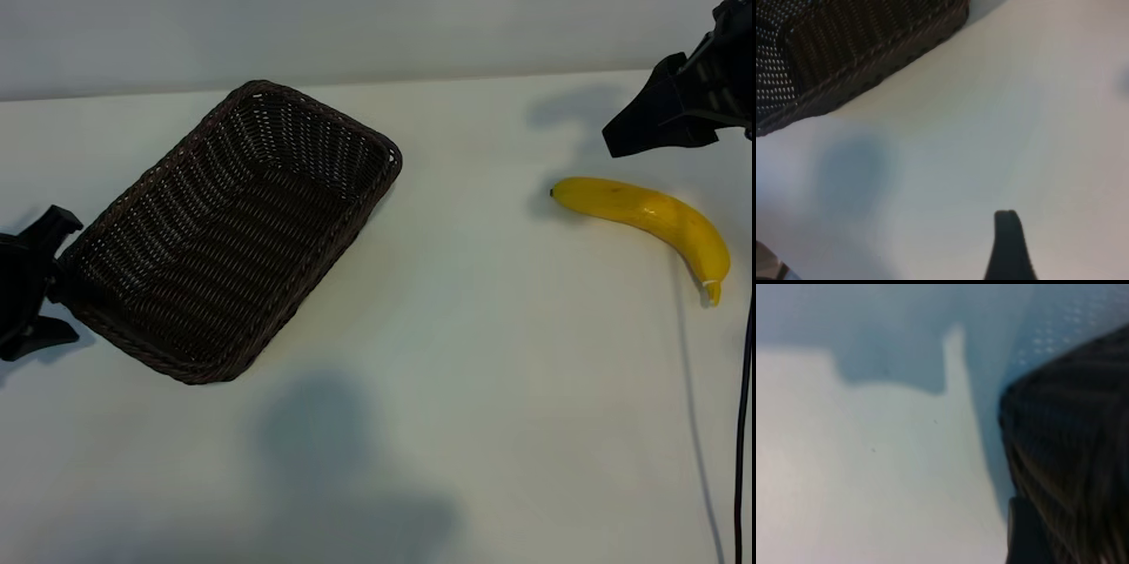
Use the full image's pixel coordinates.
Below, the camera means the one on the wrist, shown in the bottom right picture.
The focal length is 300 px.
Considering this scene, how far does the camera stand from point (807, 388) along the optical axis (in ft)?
0.429

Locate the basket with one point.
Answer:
(1071, 430)

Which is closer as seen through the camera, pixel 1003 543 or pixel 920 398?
pixel 920 398

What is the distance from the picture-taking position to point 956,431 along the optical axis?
6.91 inches

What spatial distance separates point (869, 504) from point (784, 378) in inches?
3.10

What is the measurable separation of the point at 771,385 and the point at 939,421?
0.270 feet

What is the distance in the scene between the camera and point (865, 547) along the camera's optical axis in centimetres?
17.4

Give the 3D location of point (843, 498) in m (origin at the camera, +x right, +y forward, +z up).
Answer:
(-0.053, 0.156, -0.042)

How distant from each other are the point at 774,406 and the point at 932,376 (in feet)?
0.240

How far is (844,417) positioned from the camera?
0.468 ft

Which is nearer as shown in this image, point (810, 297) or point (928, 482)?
point (810, 297)

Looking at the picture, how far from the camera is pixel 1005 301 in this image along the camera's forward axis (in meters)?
0.161

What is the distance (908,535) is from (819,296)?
0.456ft

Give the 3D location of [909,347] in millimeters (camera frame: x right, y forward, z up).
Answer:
(-18, 145, 33)

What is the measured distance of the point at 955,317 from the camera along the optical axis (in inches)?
5.93

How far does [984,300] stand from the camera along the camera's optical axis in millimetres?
155

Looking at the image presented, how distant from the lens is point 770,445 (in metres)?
0.132
